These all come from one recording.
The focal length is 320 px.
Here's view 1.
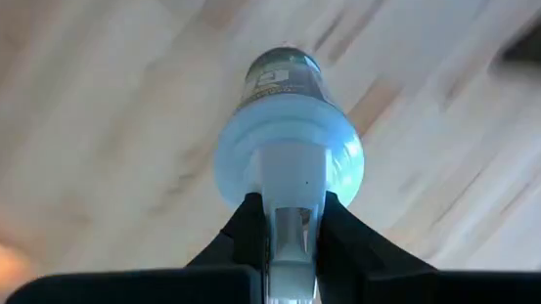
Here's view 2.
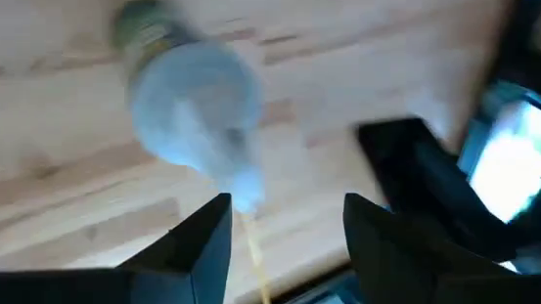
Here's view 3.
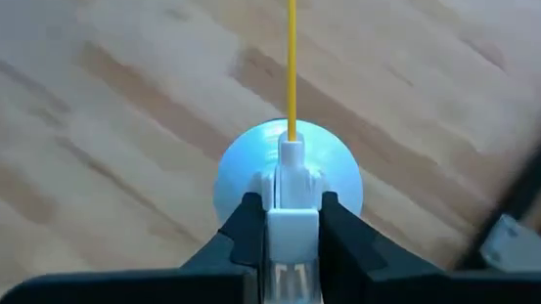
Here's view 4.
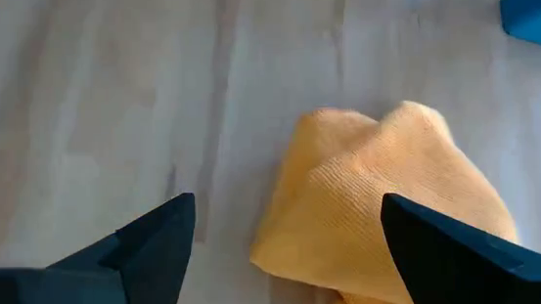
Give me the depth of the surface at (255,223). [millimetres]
199
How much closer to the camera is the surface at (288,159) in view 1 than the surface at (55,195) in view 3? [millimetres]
257
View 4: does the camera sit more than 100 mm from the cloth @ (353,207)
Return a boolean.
true
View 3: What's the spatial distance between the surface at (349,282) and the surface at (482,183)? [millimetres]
354
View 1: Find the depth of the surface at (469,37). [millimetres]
341
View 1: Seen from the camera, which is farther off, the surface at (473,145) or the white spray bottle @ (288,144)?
surface at (473,145)
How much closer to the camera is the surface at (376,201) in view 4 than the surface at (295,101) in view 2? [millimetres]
242
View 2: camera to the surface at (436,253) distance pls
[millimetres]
66
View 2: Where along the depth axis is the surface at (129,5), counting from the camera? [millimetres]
257
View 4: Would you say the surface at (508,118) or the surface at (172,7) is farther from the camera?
surface at (508,118)
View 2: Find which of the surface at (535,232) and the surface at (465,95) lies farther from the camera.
surface at (465,95)
